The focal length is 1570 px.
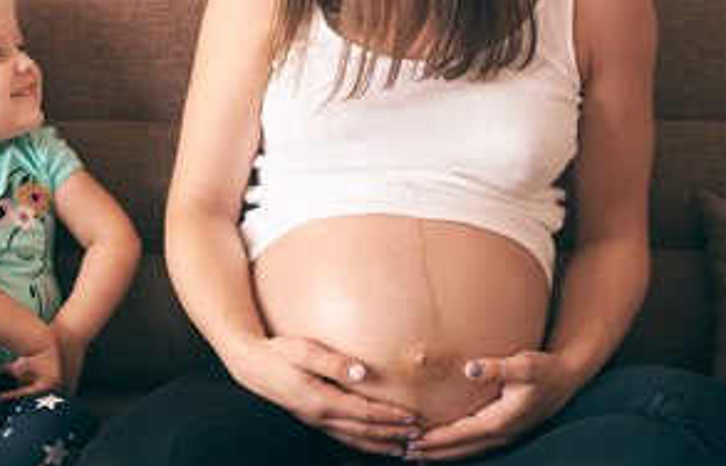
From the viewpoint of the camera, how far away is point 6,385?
174 cm

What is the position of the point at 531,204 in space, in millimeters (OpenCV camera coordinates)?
(190, -33, 1804)

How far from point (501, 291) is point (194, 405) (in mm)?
350

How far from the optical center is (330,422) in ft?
5.41

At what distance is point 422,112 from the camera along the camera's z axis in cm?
176

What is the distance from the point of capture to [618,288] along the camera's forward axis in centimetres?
182

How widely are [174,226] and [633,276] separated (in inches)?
20.8

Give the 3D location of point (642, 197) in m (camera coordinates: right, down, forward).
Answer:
(0.33, -0.04, 1.89)

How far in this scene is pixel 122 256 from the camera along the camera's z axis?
6.11ft

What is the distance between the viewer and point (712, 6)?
2028 mm

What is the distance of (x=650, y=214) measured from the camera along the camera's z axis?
2048 millimetres

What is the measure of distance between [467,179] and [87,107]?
0.49 m

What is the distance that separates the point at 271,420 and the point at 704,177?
2.33 ft

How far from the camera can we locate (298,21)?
69.6 inches

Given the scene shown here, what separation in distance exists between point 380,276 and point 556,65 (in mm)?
334

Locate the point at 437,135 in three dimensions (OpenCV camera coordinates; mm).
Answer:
(82, -109, 1761)

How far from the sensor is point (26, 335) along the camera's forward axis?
1762 millimetres

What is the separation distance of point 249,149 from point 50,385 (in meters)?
0.36

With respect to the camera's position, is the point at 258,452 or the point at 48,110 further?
the point at 48,110
